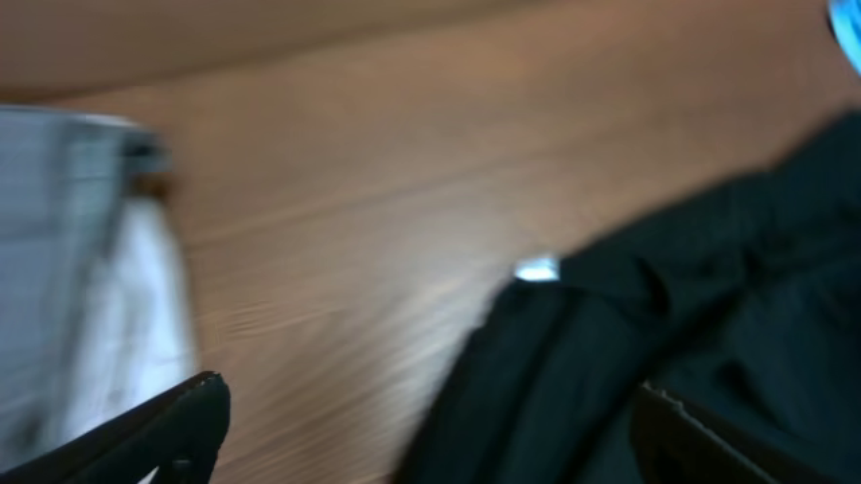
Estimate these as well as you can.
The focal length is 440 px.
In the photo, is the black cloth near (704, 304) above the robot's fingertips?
yes
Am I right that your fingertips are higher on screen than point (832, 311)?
no
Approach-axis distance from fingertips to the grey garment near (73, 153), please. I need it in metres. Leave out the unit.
0.179
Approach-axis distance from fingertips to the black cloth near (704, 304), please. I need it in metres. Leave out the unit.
0.232
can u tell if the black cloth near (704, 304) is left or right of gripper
right
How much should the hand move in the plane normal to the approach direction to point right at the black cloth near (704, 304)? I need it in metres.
0.227 right, then 0.133 down
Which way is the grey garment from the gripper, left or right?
left
